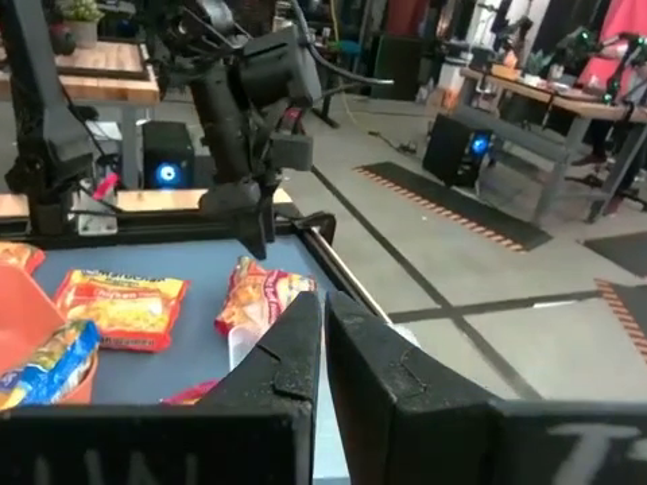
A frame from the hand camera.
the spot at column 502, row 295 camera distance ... 227 centimetres
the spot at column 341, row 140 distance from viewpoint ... 420 centimetres
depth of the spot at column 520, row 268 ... 255 centimetres
